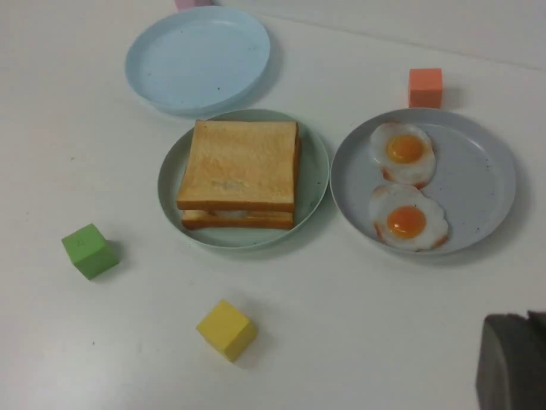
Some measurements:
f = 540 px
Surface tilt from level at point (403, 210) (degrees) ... 9
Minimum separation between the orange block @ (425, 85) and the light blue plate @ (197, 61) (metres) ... 0.185
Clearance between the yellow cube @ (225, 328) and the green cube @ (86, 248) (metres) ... 0.131
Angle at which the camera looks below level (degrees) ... 56
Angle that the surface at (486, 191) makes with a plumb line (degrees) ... 88
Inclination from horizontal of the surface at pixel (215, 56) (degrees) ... 1
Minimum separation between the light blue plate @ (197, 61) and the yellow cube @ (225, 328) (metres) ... 0.263
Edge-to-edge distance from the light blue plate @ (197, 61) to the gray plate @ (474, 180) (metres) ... 0.143
